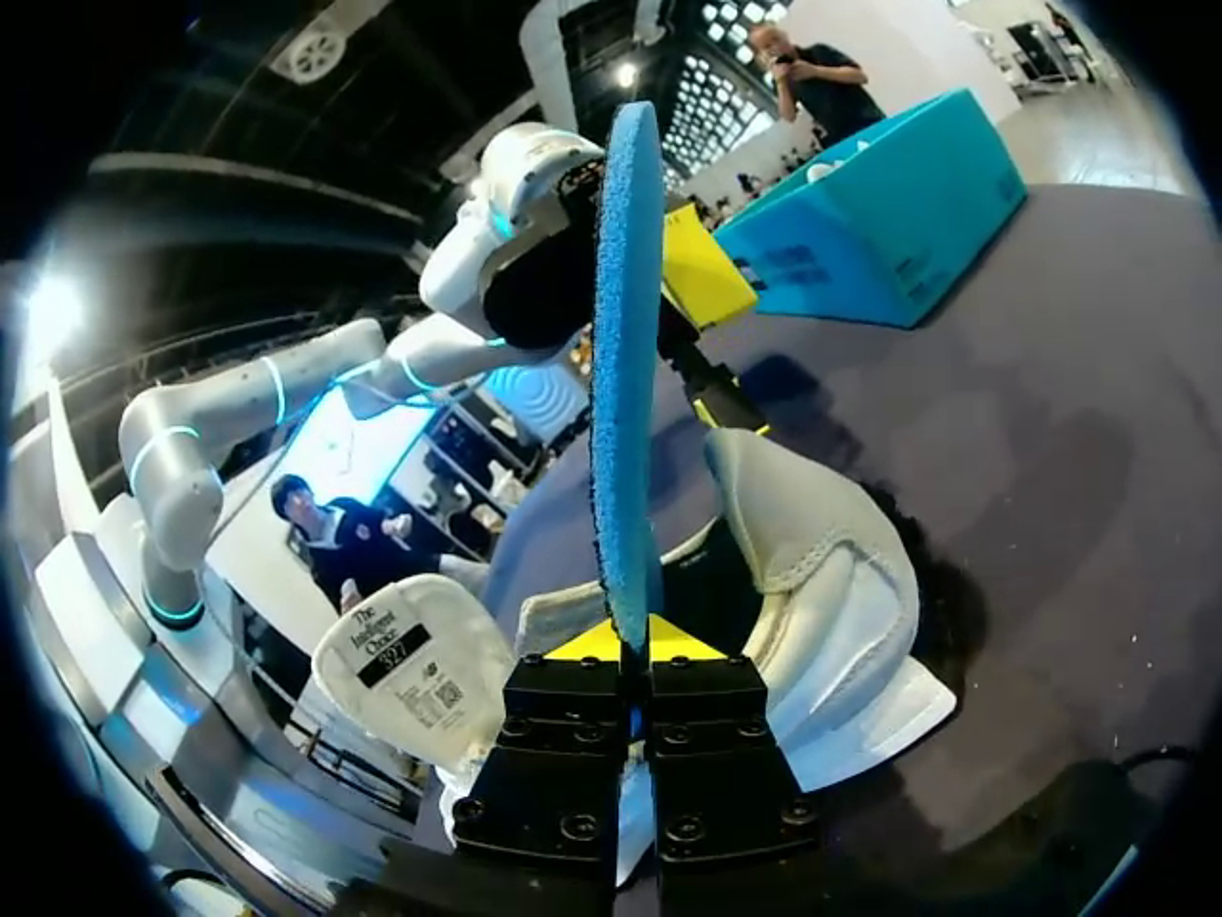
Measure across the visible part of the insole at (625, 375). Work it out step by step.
Actual size ≈ 1.1 cm
Opposite edges: (594, 375), (653, 376)
Apparent size = √((653 - 594)² + (376 - 375)²) = 59 px
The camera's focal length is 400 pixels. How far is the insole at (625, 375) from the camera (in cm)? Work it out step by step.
Depth = focal length · actual size / apparent size = 400 · 1.1 / 59 = 7.5 cm
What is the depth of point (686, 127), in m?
5.089
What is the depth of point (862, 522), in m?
0.095
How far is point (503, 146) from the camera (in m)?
0.239
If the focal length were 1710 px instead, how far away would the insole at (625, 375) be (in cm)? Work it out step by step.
Depth = focal length · actual size / apparent size = 1710 · 1.1 / 59 = 31.9 cm
